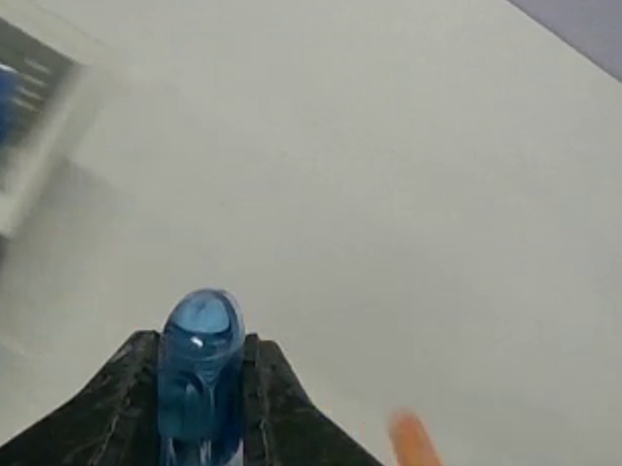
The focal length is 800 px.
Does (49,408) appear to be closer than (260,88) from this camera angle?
Yes

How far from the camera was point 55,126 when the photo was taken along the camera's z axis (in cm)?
33.9

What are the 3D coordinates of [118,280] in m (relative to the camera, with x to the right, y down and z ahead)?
(-0.114, 0.028, 0.464)

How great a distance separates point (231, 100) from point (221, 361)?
17.32 inches

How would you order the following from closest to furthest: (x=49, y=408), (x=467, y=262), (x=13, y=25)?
1. (x=13, y=25)
2. (x=49, y=408)
3. (x=467, y=262)

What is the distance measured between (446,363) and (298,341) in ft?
0.376

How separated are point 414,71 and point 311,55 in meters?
0.092

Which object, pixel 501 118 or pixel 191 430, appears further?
pixel 501 118

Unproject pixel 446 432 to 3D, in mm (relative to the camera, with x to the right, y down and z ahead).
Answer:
(90, 134, 538)

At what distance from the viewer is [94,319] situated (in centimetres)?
44.8

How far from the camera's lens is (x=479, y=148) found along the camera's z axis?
2.115 feet

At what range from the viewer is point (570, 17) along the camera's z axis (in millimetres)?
743

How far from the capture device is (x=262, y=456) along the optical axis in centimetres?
8.8

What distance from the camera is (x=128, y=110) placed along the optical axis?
19.89 inches

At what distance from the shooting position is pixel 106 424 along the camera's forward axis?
0.096m

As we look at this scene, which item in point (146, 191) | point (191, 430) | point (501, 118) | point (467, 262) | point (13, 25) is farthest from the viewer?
point (501, 118)

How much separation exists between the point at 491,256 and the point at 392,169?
101 mm

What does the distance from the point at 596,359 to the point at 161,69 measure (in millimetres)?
391

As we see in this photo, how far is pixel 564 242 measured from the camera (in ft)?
2.147

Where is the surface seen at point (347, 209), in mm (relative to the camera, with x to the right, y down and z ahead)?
(24, -16, 562)

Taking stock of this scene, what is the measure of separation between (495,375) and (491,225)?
117 mm

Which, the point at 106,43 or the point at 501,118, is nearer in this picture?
the point at 106,43

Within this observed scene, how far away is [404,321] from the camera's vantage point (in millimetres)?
553
